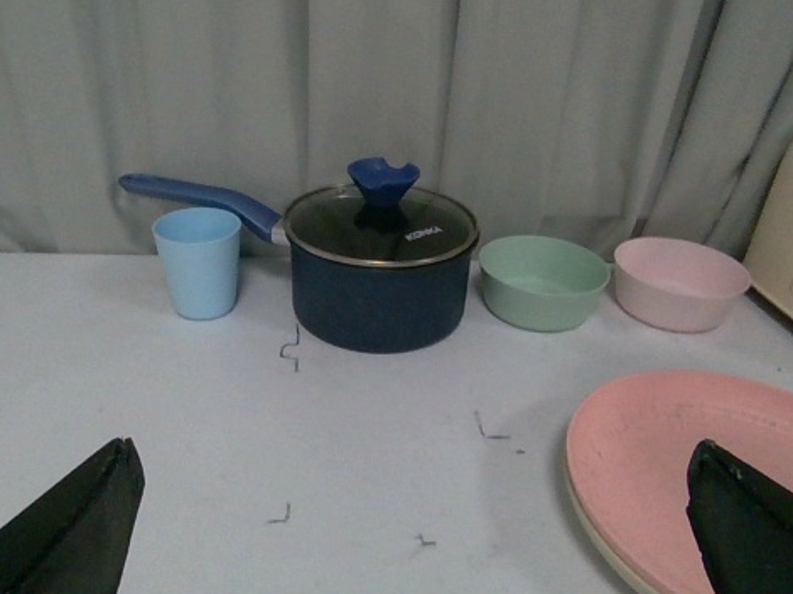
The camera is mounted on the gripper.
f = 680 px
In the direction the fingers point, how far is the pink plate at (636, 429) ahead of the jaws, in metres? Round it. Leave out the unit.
0.29
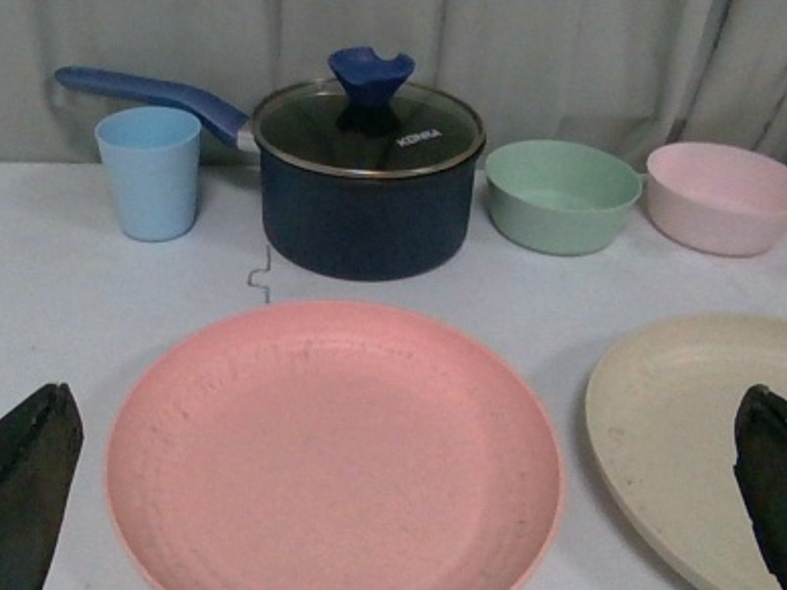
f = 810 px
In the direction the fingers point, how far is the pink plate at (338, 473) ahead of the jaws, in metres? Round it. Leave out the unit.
0.22
